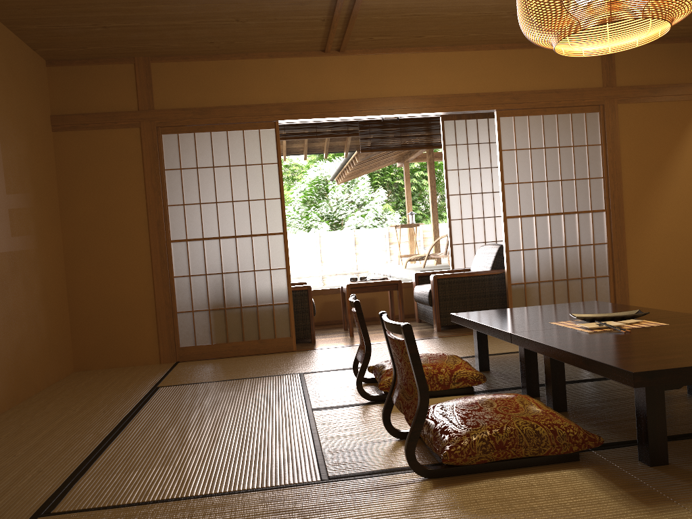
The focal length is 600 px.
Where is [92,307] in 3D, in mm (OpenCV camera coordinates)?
(-2053, 295, 4861)

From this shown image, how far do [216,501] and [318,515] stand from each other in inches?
15.5

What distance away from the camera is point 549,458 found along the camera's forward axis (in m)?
2.12

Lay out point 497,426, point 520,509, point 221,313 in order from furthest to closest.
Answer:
1. point 221,313
2. point 497,426
3. point 520,509

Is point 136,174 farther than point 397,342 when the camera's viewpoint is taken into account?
Yes

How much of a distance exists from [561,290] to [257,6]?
6.21 m

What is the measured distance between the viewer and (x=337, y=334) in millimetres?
5912

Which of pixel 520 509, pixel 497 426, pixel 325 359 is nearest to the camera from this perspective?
pixel 520 509

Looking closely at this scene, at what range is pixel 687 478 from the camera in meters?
1.92

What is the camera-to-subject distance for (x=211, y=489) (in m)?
2.13

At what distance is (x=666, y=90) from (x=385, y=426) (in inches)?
180

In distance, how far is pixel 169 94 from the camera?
489cm

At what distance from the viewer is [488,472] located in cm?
209

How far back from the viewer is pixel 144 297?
4.91 metres

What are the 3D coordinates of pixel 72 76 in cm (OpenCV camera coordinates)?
(-219, -156, 480)

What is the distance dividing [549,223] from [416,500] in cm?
394

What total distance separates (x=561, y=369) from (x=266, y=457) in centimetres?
138

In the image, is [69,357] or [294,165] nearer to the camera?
[69,357]

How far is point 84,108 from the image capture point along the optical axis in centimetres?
482

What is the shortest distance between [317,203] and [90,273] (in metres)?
12.8

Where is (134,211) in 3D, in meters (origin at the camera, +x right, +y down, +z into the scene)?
(-1.72, -0.49, 4.88)

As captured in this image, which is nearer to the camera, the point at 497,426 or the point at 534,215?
the point at 497,426

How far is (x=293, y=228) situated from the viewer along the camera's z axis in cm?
1750
